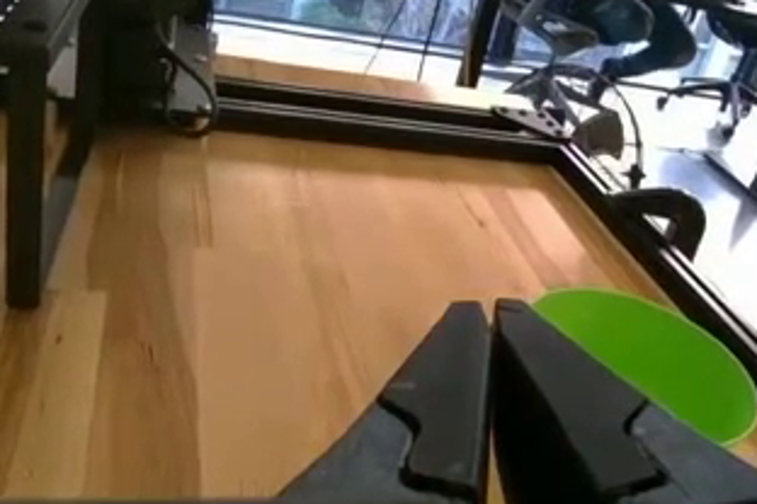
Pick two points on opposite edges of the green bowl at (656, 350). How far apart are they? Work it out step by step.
Actual size ≈ 10.9 cm
Edge pixels: (576, 289), (754, 423)
Size in the image = √((754 - 576)² + (423 - 289)²) = 223 px
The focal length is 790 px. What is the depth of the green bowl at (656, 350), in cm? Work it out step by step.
Depth = focal length × actual size / size in the image = 790 × 10.9 / 223 = 38.6 cm
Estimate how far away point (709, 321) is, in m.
0.517
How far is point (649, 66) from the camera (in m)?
3.140
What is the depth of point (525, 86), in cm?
310.8
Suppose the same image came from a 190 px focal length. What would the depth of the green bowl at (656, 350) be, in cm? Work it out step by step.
Depth = focal length × actual size / size in the image = 190 × 10.9 / 223 = 9.3 cm
